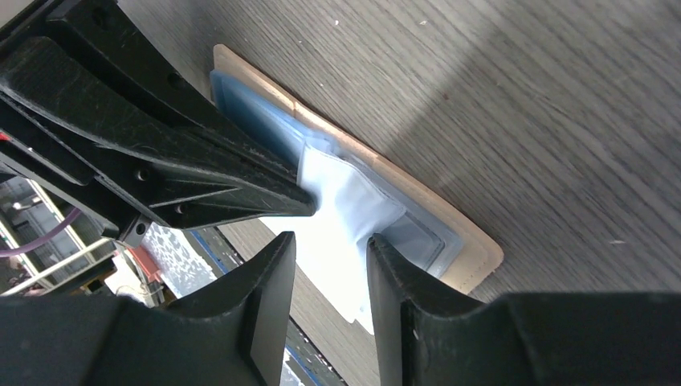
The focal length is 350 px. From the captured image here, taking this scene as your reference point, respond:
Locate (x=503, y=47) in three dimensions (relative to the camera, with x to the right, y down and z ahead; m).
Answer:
(0.042, -0.038, 0.087)

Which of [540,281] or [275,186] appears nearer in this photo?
[540,281]

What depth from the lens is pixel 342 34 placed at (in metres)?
0.118

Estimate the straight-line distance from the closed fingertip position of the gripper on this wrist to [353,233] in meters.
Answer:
0.018

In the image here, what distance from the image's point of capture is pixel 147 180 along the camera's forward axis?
0.522 feet

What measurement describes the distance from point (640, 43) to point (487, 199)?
55mm

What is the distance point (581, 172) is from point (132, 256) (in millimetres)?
896

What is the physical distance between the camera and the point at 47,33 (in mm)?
124

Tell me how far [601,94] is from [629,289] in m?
0.057

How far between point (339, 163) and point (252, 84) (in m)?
0.059

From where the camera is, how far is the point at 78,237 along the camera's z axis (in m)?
3.321

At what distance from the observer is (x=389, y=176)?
135 mm

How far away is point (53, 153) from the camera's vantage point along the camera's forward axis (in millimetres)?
130

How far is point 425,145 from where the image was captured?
119mm

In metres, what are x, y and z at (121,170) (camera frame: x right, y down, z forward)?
(-0.092, -0.011, 0.148)

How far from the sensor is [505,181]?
0.346 feet

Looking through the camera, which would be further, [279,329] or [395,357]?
[279,329]

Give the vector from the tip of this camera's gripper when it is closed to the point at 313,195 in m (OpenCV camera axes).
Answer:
(-0.007, -0.019, 0.009)

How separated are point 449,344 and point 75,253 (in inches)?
165.53

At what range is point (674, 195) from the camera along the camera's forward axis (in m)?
0.079

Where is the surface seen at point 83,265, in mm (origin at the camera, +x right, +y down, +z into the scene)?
(-2495, 676, 3398)

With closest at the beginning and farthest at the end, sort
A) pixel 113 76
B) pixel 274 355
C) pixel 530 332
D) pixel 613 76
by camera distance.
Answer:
pixel 530 332 → pixel 613 76 → pixel 274 355 → pixel 113 76

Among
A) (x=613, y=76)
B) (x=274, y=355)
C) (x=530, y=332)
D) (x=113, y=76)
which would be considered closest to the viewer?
(x=530, y=332)

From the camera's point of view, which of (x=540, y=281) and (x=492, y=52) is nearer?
(x=492, y=52)

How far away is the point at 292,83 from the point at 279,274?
0.085 meters

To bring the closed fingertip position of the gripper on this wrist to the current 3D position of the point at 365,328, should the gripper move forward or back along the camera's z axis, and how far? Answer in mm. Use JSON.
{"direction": "forward", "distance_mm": 70}

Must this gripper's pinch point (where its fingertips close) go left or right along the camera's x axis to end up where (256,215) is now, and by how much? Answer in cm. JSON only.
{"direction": "left", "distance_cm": 3.7}
